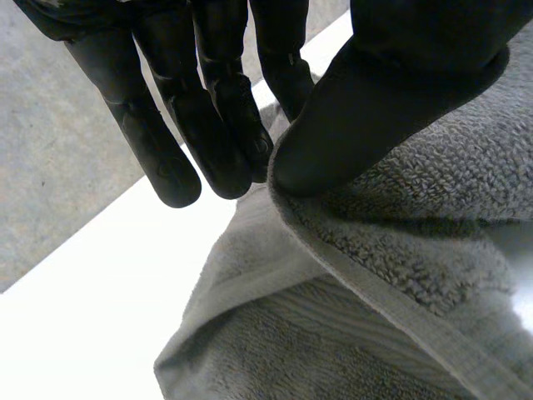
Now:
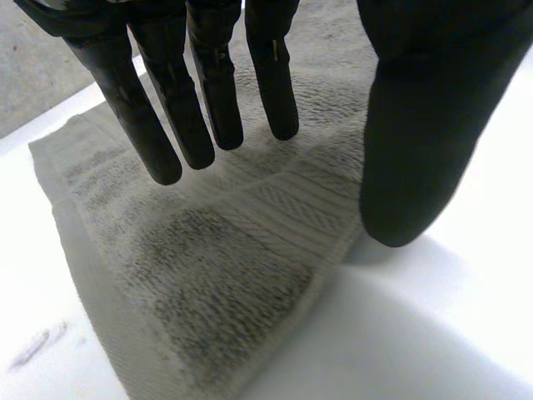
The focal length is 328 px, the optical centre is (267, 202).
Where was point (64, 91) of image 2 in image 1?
[88, 212]
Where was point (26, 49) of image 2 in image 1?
[53, 182]
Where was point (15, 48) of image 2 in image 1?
[43, 184]
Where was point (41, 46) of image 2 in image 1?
[66, 176]
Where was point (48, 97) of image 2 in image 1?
[74, 221]
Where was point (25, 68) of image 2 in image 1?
[52, 199]
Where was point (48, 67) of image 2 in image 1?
[73, 193]
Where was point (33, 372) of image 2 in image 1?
out of view
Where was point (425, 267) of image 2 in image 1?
out of view
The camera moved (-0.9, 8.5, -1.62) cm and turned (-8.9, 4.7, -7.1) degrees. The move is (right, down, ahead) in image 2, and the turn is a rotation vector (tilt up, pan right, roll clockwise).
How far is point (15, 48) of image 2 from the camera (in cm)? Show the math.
Same point in image 1: (43, 184)
Lens distortion: small
With the camera's turn undone = (43, 184) rotated by (8.9, -4.7, 7.1) degrees = (1, 97)
Shift in y = 97 - 48 = 49 px
Pixels from centre = 97 - 202 = -105 px
Depth = (focal length * move down - pixels from centre * move ahead) / shift = (328 * 8.5 - (-105) * (-1.62)) / 49 = (2788 - 170.1) / 49 = 2617.9 / 49 = 53.4 cm
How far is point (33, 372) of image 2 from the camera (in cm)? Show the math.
Same point in image 1: out of view, so can't triangulate
Estimated depth ≈ 13.0 cm
